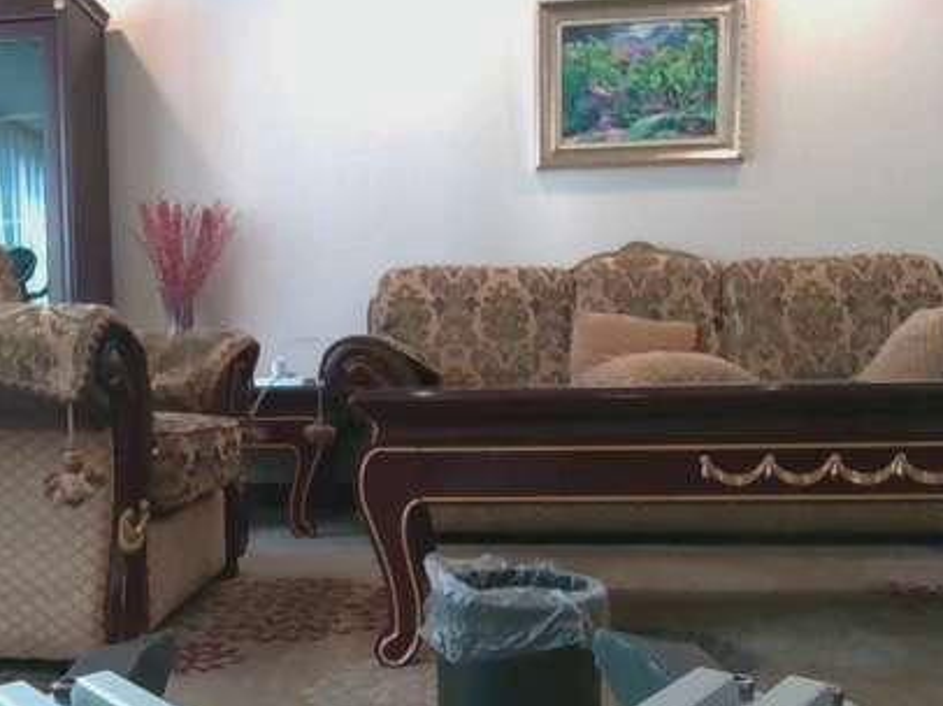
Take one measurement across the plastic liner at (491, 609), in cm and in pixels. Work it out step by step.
Actual span ≈ 22.7 cm
Endpoints: (426, 609), (605, 609)
Span in pixels = 605 - 426 = 179 px
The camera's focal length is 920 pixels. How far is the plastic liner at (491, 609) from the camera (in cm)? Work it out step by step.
Distance from the camera = focal length · actual span / span in pixels = 920 · 22.7 / 179 = 116.7 cm
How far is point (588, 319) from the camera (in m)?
3.397
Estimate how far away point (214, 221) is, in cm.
384.5
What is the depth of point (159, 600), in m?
1.877
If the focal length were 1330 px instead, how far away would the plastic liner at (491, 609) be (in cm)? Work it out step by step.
Distance from the camera = focal length · actual span / span in pixels = 1330 · 22.7 / 179 = 168.7 cm
